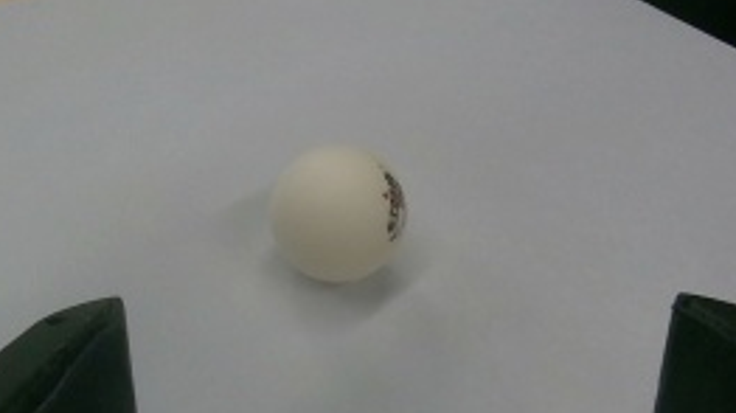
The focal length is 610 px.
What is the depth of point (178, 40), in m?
0.262
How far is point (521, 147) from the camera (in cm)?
25.0
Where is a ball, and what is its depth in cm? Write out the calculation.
Location: (341, 212)
Opposite edges: (338, 147), (338, 282)
Apparent size = 282 - 147 = 135 px
Actual size ≈ 3.7 cm
Depth = focal length × actual size / apparent size = 610 × 3.7 / 135 = 16.7 cm
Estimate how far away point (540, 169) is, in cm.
24.1
